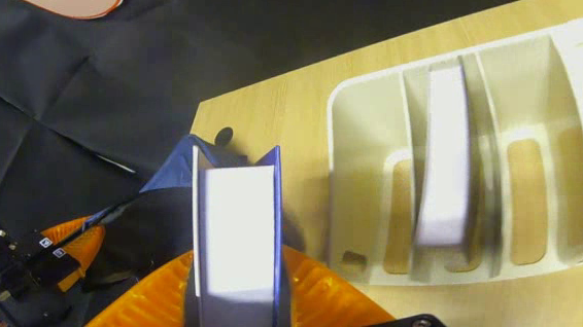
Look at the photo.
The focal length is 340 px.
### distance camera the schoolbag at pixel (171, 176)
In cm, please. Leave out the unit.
59.2

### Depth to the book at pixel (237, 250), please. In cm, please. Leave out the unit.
12.4

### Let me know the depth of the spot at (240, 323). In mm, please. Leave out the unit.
115

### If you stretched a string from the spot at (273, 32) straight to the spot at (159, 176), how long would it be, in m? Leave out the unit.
0.384

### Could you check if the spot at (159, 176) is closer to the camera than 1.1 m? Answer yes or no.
yes

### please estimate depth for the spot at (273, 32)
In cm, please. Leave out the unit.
52.7

